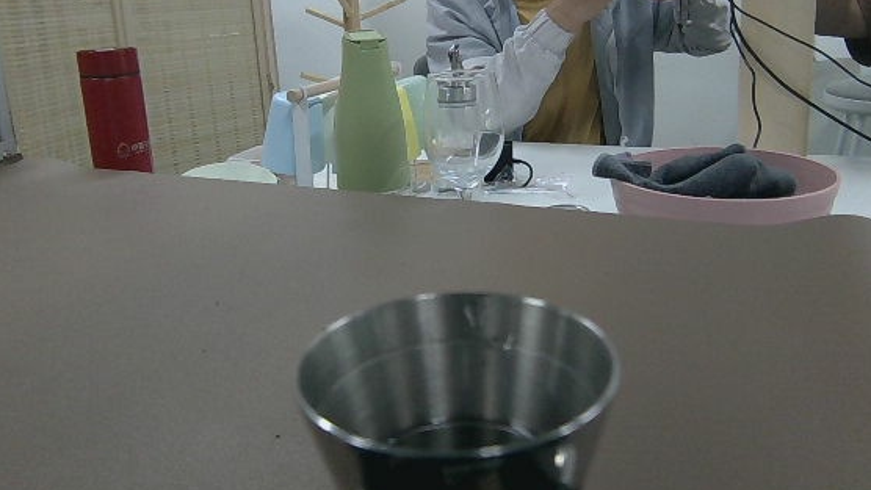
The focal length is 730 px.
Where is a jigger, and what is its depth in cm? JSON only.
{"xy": [456, 406], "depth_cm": 12.9}
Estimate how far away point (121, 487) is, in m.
0.26
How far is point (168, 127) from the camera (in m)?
1.75
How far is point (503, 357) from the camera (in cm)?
12.6
